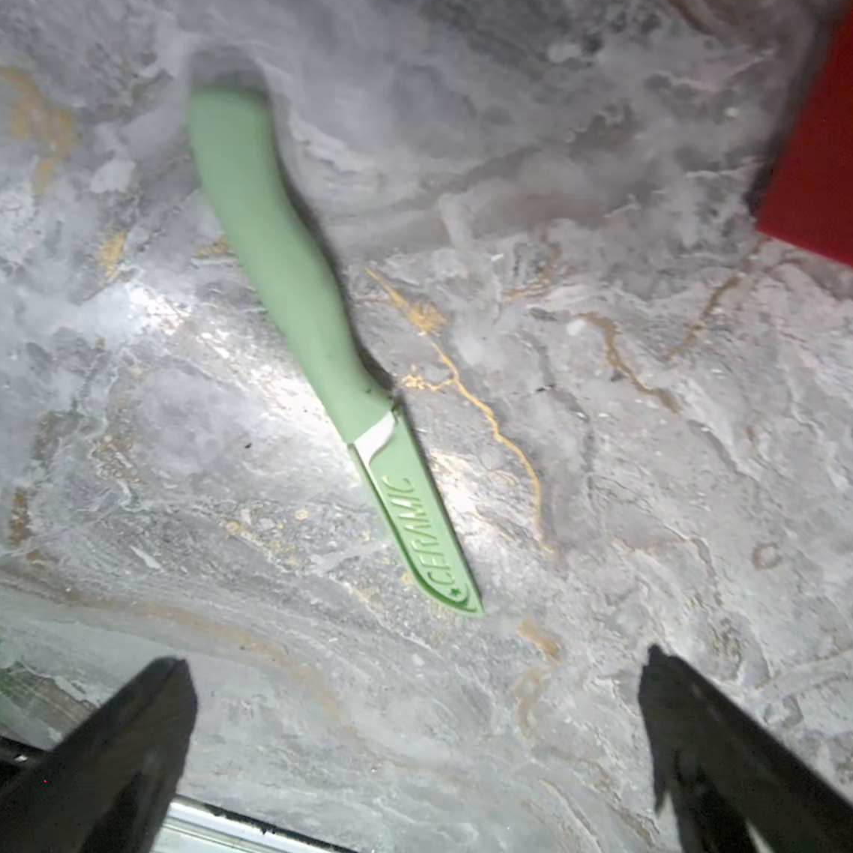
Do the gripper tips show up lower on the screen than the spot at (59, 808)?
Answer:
No.
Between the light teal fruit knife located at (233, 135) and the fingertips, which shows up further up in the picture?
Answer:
In the picture, the light teal fruit knife located at (233, 135) appears further up.
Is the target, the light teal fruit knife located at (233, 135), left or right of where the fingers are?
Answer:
That's left.
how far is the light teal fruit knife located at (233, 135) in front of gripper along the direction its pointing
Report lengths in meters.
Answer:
I'd say 0.067 meters.
